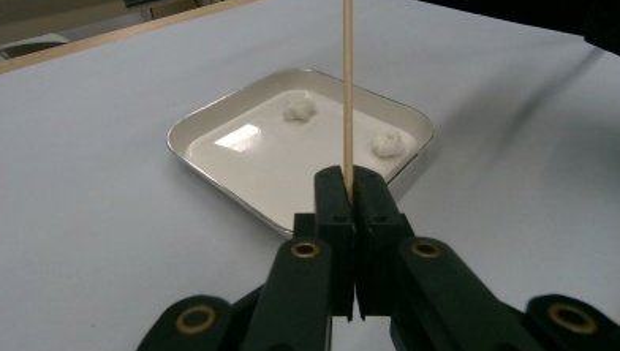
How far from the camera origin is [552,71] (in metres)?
0.353

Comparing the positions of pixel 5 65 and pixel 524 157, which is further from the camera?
pixel 5 65

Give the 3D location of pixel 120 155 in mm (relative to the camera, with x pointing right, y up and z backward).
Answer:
(-137, 14, -248)

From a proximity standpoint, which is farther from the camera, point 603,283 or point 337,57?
point 337,57

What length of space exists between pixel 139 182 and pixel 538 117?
0.317 m

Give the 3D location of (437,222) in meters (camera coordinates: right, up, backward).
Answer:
(0.076, -0.028, -0.205)

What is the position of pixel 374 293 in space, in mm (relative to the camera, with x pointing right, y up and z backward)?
(14, -26, -75)

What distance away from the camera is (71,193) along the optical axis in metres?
0.220

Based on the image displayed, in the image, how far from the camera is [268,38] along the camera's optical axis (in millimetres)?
414

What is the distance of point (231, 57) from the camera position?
1.222 feet

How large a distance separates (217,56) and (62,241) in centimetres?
25.0

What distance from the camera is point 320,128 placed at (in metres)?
0.270

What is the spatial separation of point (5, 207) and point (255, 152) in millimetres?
158

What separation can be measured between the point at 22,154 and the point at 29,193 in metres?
0.050

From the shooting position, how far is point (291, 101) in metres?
0.282

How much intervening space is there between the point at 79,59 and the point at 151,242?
285 millimetres

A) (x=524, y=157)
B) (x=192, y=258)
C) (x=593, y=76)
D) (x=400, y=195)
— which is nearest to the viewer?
(x=192, y=258)

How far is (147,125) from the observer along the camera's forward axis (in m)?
0.276

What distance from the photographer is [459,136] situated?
269mm

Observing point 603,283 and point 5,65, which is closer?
point 603,283

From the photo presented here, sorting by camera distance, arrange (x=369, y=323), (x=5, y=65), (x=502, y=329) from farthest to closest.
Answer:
(x=5, y=65) > (x=369, y=323) > (x=502, y=329)

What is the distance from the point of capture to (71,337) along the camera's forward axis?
15.4cm

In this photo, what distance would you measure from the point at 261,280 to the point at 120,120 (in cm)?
19.5
